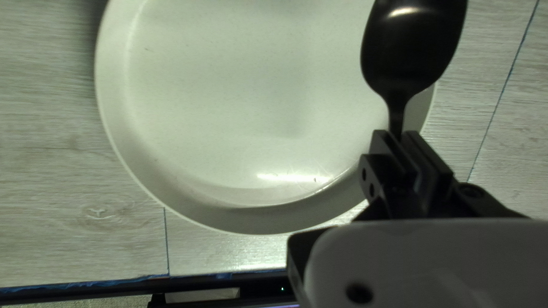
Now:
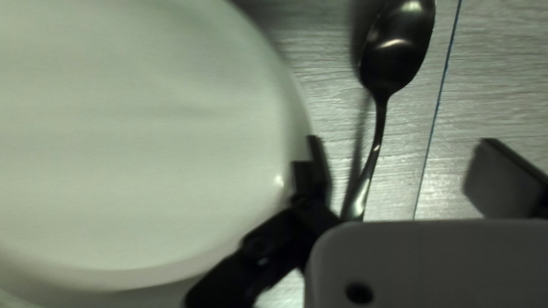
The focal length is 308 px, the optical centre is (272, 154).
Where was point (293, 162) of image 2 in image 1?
on the gripper
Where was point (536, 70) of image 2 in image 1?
out of view
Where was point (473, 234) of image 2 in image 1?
on the gripper
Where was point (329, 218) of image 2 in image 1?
on the gripper
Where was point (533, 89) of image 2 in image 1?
out of view
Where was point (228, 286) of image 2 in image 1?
on the gripper
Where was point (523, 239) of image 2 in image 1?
on the gripper
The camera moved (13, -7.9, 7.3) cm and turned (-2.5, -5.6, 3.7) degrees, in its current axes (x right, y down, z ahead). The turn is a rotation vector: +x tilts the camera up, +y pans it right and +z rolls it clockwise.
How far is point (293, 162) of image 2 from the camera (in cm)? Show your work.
Same point in image 1: it moves with the camera, so can't triangulate
Estimated depth ≈ 13.8 cm
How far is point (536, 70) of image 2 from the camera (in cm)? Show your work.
Same point in image 1: out of view, so can't triangulate
Estimated depth ≈ 18.0 cm
